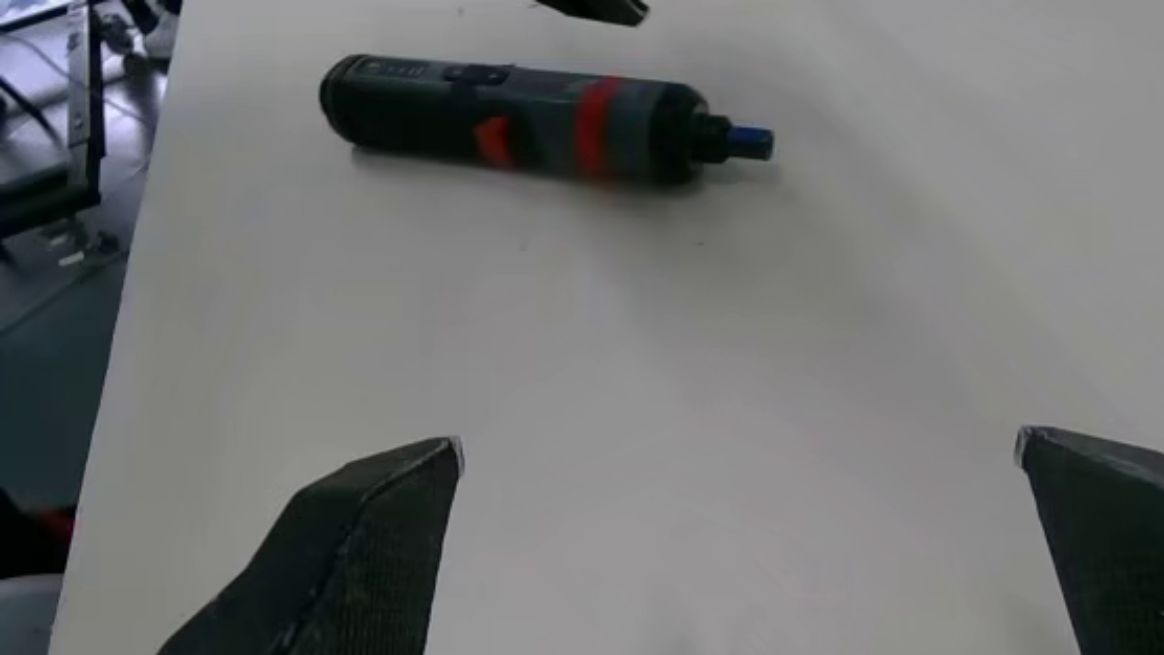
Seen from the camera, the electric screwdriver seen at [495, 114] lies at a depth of 11 in.
